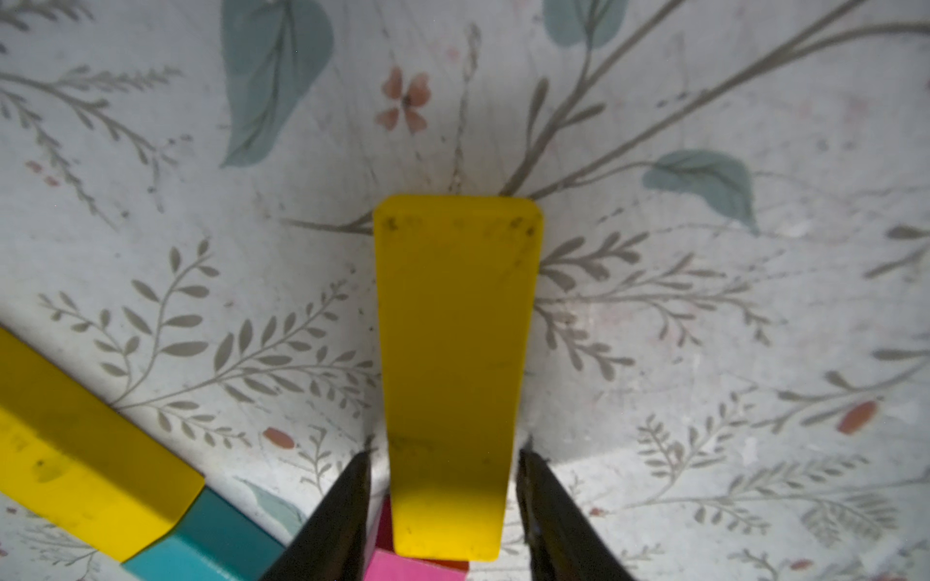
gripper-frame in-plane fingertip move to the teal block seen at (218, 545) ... left: 7 centimeters, then down: 2 centimeters
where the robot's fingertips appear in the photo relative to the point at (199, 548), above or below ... above
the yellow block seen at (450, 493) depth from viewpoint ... 8 centimeters
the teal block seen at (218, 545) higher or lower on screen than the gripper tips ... lower
